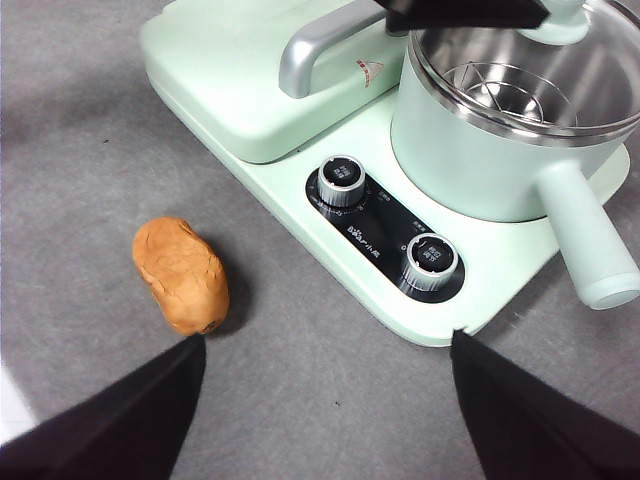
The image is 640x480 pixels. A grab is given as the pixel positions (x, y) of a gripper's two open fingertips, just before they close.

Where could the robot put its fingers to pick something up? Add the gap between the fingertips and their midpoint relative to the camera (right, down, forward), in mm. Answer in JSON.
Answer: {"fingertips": [[389, 248], [464, 286]], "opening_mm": 54, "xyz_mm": [65, 19, 298]}

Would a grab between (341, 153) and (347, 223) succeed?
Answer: Yes

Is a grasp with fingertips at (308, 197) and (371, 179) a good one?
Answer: Yes

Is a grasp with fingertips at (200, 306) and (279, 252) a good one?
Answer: No

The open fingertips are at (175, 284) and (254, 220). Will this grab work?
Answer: No

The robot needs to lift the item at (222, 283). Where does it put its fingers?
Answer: [[141, 306], [230, 257]]

